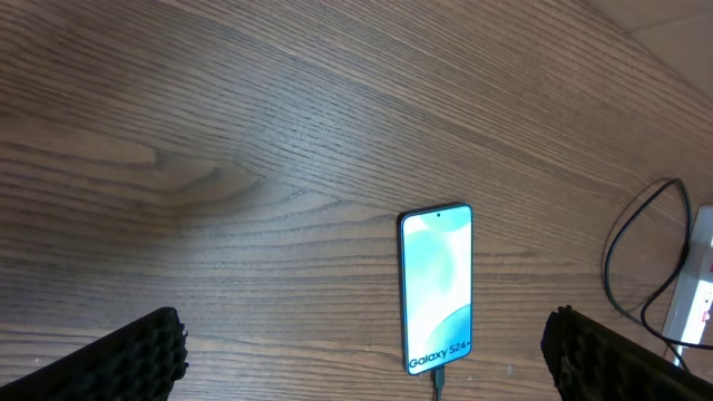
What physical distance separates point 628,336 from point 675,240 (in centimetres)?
15.1

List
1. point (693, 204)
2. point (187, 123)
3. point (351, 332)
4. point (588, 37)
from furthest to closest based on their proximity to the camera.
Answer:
point (693, 204) > point (588, 37) > point (351, 332) > point (187, 123)

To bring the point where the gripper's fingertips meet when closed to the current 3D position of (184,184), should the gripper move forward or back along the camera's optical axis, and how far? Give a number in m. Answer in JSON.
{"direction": "forward", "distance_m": 0.145}

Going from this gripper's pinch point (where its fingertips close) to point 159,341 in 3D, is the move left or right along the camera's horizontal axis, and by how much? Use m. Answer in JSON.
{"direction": "left", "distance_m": 0.046}

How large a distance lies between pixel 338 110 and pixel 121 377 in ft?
0.75

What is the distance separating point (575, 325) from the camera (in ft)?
0.26

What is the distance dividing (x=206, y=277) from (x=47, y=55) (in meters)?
0.16

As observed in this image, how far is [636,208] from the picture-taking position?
45.3 cm

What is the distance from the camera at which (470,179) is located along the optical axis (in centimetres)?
33.6

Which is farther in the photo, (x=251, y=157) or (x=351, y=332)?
(x=351, y=332)

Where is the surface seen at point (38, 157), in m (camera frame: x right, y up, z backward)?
(-0.184, 0.025, -0.207)

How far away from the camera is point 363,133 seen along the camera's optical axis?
0.28m

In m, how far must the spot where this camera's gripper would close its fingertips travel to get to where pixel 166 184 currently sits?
0.19

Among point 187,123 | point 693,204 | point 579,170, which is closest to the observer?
point 187,123

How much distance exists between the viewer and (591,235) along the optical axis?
1.391 ft

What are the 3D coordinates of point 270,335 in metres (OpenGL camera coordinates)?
(-0.069, -0.106, -0.283)

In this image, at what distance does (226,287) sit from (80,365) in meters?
0.21

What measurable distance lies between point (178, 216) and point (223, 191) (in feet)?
0.11

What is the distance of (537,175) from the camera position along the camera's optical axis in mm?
370

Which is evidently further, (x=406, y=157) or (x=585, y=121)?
(x=585, y=121)

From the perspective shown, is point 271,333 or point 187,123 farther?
point 271,333

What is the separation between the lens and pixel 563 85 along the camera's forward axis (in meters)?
0.36

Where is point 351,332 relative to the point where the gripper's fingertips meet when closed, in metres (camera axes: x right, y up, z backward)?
(-0.004, -0.080, -0.218)

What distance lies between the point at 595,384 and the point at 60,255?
272 mm

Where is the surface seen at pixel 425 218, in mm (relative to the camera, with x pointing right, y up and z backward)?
(58, -15, -311)

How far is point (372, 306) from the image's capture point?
0.32 meters

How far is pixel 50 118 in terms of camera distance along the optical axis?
8.10 inches
